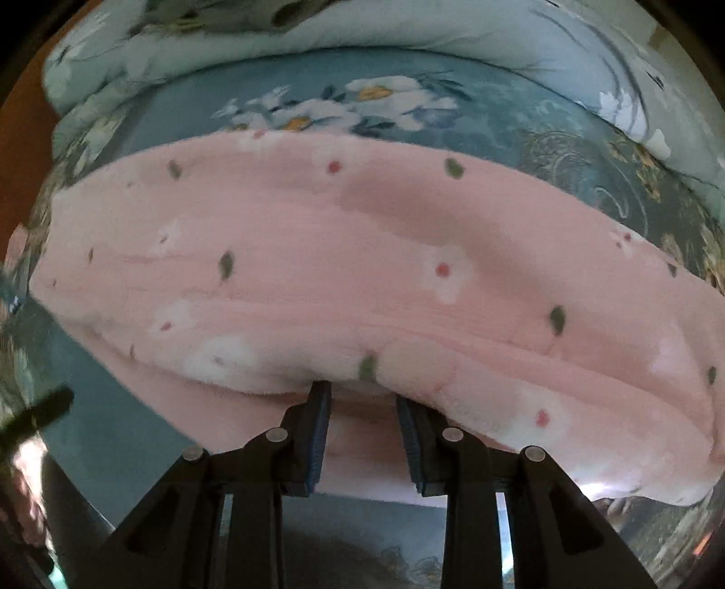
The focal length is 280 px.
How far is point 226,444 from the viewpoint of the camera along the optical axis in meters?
0.116

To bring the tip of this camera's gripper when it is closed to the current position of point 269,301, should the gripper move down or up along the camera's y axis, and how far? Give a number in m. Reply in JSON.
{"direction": "up", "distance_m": 0.040}

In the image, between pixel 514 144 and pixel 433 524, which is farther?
pixel 514 144

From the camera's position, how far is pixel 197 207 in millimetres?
149

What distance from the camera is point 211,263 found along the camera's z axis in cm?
13.7

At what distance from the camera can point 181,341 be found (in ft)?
0.405

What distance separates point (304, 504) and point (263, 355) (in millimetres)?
94

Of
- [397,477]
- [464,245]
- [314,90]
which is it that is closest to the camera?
[397,477]

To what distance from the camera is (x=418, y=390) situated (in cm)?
9.8

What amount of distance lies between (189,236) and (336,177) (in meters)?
0.097

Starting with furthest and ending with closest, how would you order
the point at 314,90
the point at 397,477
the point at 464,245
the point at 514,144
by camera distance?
the point at 314,90
the point at 514,144
the point at 464,245
the point at 397,477

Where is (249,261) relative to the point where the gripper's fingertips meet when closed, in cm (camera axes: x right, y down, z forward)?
(-5.8, -6.0, 0.5)

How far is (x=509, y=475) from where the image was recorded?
0.064 m

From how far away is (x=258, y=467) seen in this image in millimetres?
63

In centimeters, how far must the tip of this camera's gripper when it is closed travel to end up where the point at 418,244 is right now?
7.3

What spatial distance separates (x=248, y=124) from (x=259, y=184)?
0.106m

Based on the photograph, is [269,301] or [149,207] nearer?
[269,301]

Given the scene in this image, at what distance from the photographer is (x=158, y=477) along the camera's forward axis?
0.149 m

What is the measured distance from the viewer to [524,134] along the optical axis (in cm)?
15.2

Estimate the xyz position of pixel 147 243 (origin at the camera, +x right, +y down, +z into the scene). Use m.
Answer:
(-0.149, -0.045, 0.149)

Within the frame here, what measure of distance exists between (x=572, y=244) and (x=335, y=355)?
0.139 metres

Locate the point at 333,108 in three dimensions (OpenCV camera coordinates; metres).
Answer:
(-0.021, -0.158, 0.179)

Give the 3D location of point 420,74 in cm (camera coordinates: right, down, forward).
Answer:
(5.2, -20.2, 17.3)

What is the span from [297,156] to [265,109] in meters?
0.114

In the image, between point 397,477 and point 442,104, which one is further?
point 442,104

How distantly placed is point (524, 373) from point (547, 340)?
2.3 centimetres

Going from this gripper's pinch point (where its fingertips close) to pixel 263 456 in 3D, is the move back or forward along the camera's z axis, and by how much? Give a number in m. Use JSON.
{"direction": "back", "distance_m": 0.062}
